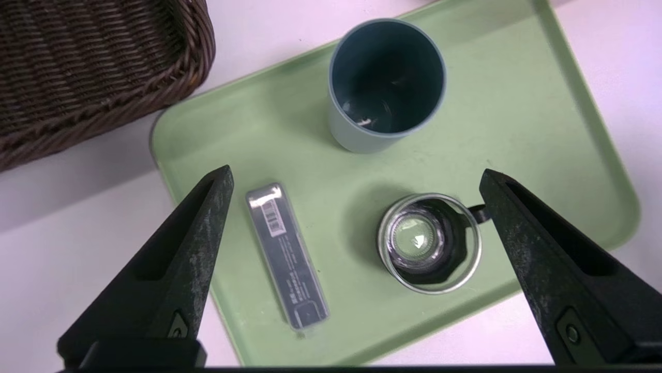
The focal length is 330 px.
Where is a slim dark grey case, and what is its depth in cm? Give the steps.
Position in the image: (286, 254)
Endpoints: (261, 187), (311, 325)
Apparent size = √((311 − 261)² + (325 − 187)²) = 147 px
Actual size ≈ 12.2 cm
Depth = focal length × actual size ÷ apparent size = 330 × 12.2 ÷ 147 = 27.4 cm
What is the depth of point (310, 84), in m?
0.301
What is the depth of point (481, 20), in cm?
31.3
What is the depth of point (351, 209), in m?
0.297
